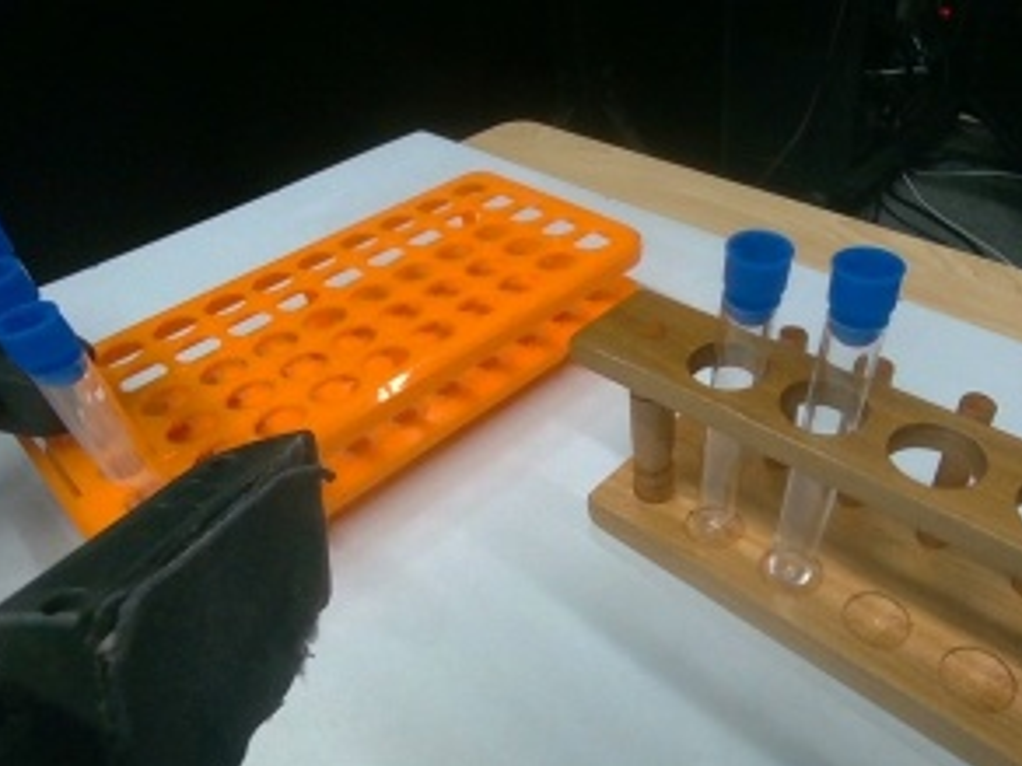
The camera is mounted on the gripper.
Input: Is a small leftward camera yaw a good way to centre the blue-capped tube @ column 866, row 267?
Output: no
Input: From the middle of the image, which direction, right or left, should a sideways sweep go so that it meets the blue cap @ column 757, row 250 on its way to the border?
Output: right
